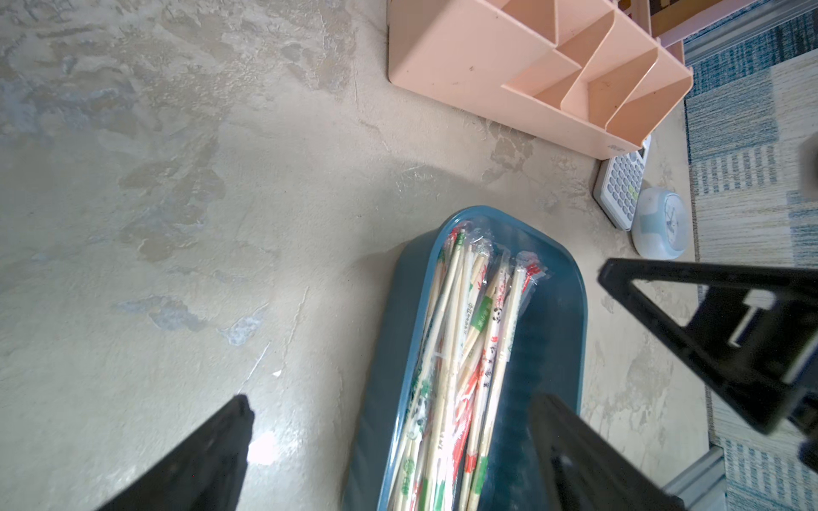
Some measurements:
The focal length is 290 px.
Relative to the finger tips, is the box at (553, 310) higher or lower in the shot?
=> The box at (553, 310) is higher in the shot.
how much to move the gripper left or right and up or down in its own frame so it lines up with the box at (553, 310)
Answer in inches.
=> Move 5.2 in to the right and 2.7 in down.
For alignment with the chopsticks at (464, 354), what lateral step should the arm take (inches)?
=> Approximately 2.1 in to the right.
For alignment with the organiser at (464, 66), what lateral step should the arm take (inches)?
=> Approximately 1.8 in to the right.
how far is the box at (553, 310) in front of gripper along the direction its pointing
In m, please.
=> Roughly 0.136 m.
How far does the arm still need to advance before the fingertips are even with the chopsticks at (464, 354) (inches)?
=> Approx. 4.3 in.
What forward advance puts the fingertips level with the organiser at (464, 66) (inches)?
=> 7.0 in or so.
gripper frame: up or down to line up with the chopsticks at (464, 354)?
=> Go down.
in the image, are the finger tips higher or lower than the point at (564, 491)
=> In the image, the finger tips appear higher than the point at (564, 491).
